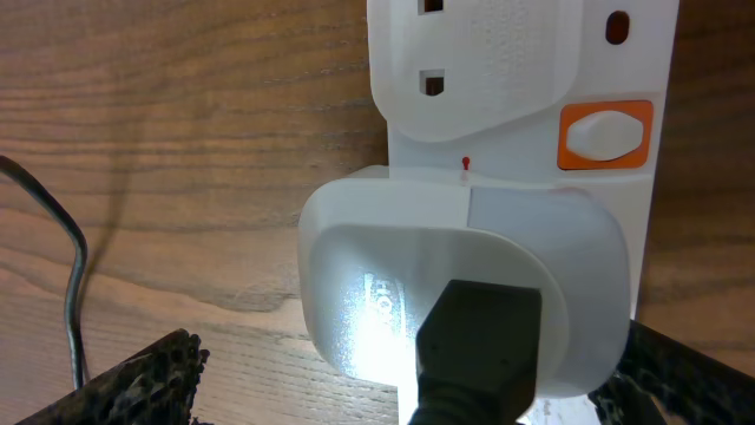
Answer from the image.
**Question:** sideways + vertical offset from gripper axis to the socket seen at column 519, row 71
[A] left 3 cm; down 6 cm
[B] right 3 cm; up 6 cm
[C] right 3 cm; down 6 cm
[D] left 3 cm; up 6 cm
**Answer:** [B] right 3 cm; up 6 cm

**Question:** Looking down the gripper's axis, how far ahead of the tips is the socket seen at column 519, row 71?
[A] 5 cm
[B] 3 cm
[C] 2 cm
**Answer:** [C] 2 cm

**Question:** Are my fingertips within 1.8 cm of the white adapter seen at column 460, row 250?
[A] No
[B] Yes
**Answer:** [A] No

**Question:** For the orange switch seen at column 604, row 132, what's the left/right correction for the gripper?
[A] left 5 cm
[B] right 5 cm
**Answer:** [B] right 5 cm

**Question:** Up or down in the image to point at the orange switch seen at column 604, row 132?
[A] down
[B] up
**Answer:** [B] up

